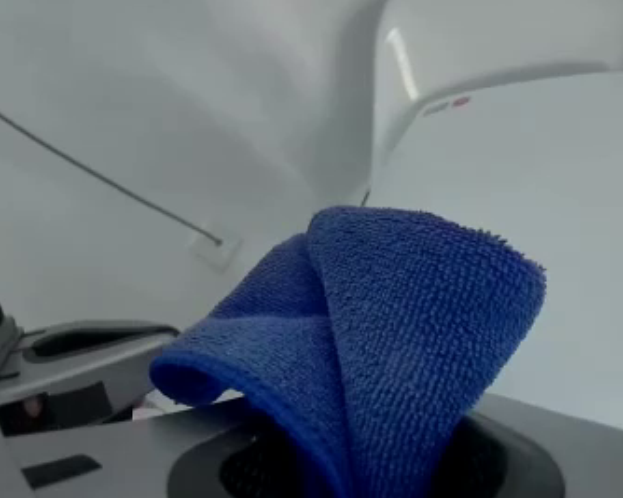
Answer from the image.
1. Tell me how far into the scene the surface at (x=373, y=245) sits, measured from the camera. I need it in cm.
~6.8 cm
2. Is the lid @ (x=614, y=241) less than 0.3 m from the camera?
yes
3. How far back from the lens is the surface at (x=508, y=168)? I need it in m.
~0.214 m
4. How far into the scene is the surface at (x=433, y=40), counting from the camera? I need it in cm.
~29.8 cm
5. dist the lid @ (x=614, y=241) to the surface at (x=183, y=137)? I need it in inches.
~27.0 in
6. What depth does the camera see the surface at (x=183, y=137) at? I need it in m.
~0.560 m
